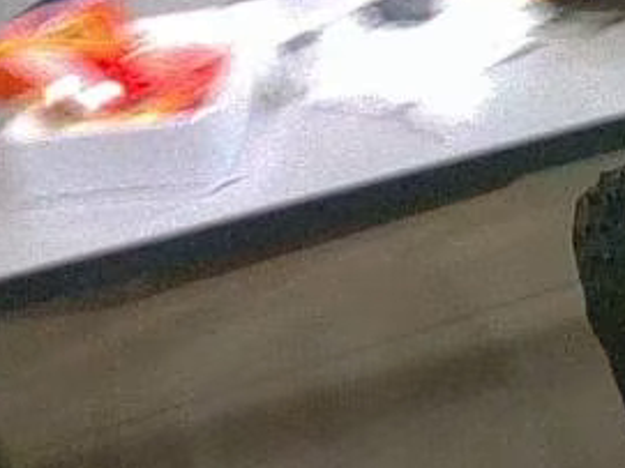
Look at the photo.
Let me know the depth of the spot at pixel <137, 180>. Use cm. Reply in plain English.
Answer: The range from the camera to the spot at pixel <137, 180> is 41.1 cm.
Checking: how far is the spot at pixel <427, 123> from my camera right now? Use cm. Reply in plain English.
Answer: The spot at pixel <427, 123> lies at roughly 42.7 cm from the camera.
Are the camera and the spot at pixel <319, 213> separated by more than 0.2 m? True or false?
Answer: true
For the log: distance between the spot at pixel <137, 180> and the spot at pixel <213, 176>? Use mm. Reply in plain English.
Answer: From the spot at pixel <137, 180> to the spot at pixel <213, 176> it is 34 mm.
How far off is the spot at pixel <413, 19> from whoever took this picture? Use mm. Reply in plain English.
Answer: The spot at pixel <413, 19> appears at a camera distance of 489 mm.
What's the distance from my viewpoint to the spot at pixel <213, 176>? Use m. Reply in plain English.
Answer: The camera is separated from the spot at pixel <213, 176> by 0.408 m.
